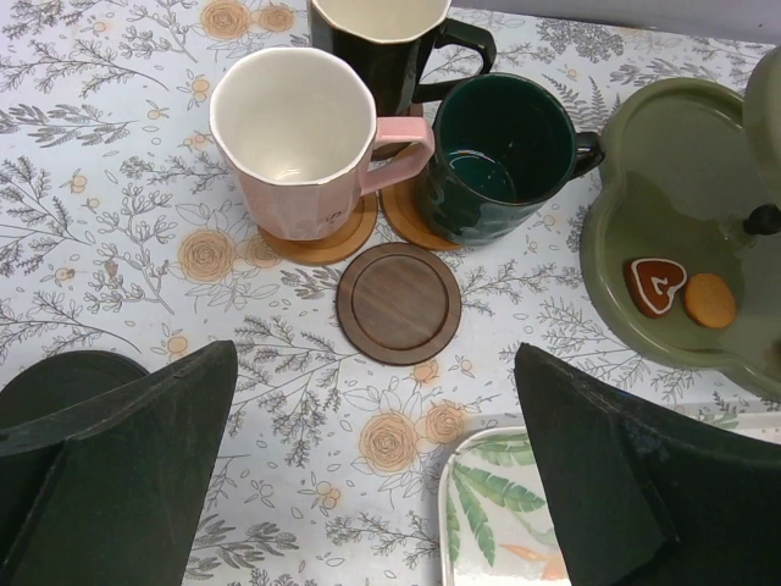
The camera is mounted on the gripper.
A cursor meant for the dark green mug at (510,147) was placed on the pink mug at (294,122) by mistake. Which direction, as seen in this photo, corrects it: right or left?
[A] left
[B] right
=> B
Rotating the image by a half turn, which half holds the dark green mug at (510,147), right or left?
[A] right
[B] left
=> B
